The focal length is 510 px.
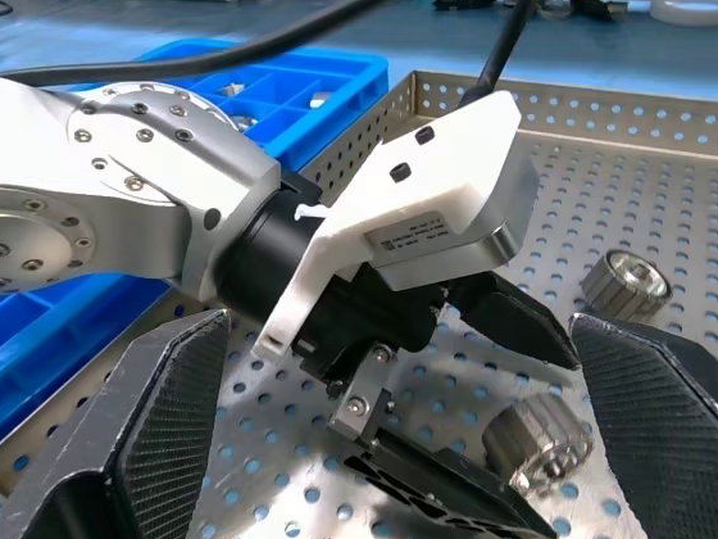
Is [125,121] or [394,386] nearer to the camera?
[125,121]

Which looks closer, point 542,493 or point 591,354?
point 591,354

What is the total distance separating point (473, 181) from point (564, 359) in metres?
0.135

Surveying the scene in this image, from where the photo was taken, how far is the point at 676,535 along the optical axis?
7.1 cm

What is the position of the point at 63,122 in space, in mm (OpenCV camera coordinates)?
(-88, -44, 147)

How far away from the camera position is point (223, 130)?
17.3cm

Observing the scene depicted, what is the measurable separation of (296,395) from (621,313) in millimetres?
160

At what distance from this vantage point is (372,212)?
0.435ft

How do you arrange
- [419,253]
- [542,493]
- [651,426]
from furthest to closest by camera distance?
[542,493] → [419,253] → [651,426]

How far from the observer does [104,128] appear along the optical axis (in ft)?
0.492

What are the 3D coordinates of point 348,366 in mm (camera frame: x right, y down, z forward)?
(-4, 34, 174)

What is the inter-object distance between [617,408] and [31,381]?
0.200 metres

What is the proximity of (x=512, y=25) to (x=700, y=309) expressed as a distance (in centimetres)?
17.3

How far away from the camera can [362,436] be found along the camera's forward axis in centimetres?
15.6

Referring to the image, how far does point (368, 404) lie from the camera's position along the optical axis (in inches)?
6.26

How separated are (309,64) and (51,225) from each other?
328 mm

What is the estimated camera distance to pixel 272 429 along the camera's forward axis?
0.215m

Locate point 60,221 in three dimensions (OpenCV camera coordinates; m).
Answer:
(-0.085, -0.014, 0.139)

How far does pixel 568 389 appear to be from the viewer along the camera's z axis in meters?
0.224

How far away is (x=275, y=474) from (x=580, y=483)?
118mm

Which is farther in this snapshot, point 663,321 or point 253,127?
point 253,127

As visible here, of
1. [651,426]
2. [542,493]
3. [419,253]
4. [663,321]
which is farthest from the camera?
[663,321]

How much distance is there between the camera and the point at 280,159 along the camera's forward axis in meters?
0.298
